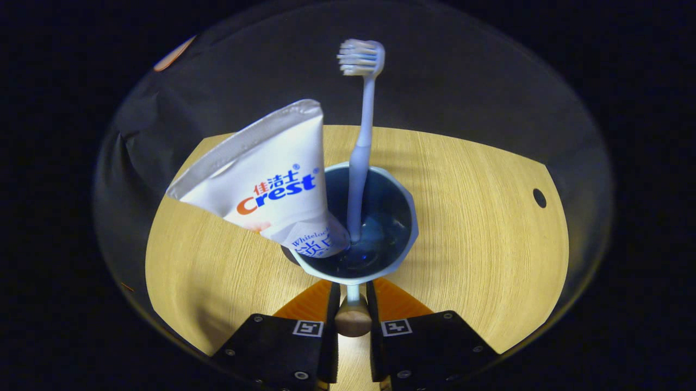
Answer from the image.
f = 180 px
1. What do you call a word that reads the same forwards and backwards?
A palindrome
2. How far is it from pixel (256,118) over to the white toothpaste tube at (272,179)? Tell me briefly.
roughly 45.6 cm
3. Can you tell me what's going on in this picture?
A gripper's jaws are at the handle of a cup on a wooden table, and the cup holds a toothbrush and a tube of Crest toothpaste.
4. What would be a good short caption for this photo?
Toothbrush and toothpaste in a cup
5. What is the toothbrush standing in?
A cup with a dark blue inside
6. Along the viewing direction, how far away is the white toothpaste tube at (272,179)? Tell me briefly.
About 4.8 cm.
